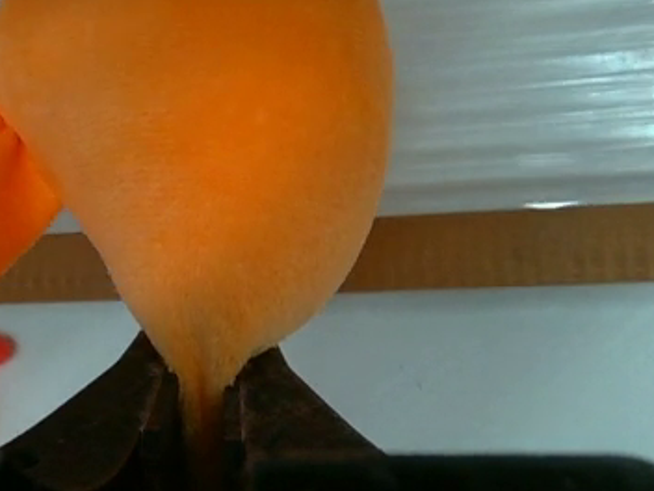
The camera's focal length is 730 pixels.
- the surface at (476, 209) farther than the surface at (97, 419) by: 12.6 cm
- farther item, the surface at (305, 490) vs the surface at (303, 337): the surface at (303, 337)
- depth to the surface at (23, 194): 11.9 cm
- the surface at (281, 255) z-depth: 10.8 cm
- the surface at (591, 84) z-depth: 21.2 cm
